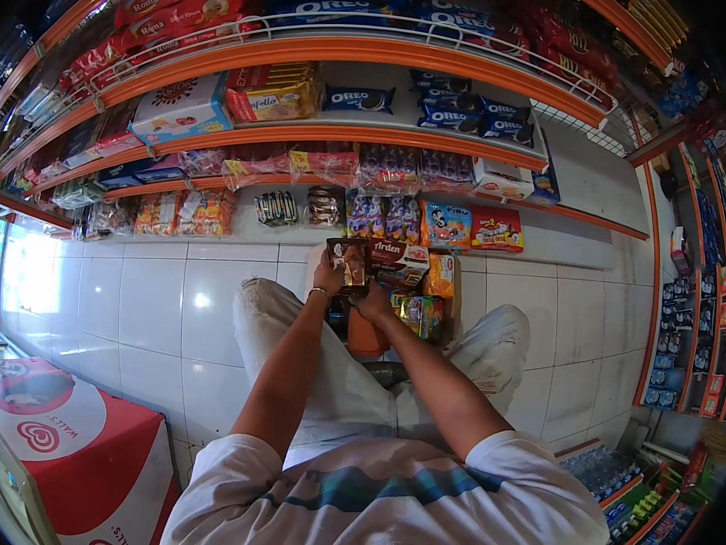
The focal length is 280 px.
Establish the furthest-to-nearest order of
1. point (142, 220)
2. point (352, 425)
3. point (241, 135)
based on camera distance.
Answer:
point (142, 220) → point (241, 135) → point (352, 425)

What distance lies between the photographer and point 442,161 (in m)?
0.618

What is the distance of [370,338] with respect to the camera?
61.9cm

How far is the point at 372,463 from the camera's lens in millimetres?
284

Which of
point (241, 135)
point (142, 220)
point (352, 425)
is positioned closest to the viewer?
point (352, 425)

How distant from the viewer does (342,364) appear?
0.488 m

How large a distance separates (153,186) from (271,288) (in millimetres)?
732

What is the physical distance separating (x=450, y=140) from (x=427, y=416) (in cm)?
51.9

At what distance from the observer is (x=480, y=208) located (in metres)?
0.878

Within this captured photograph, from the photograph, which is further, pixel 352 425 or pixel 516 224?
pixel 516 224

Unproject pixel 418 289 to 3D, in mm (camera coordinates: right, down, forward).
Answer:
(169, 52, 841)

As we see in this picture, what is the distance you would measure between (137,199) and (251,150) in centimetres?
71.8

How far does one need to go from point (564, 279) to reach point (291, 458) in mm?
1293

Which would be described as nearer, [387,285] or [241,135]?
[241,135]

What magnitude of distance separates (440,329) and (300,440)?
51.5 cm

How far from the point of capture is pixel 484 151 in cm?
51.9

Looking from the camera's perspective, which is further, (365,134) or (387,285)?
(387,285)

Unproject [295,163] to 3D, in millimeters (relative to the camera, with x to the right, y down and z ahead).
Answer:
(-150, -246, 580)

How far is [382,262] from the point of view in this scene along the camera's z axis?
0.727 meters

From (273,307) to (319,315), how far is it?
0.307 feet

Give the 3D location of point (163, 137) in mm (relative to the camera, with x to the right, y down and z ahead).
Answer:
(-401, -281, 412)

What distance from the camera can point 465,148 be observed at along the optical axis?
0.520m

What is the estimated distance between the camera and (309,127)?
1.565 ft
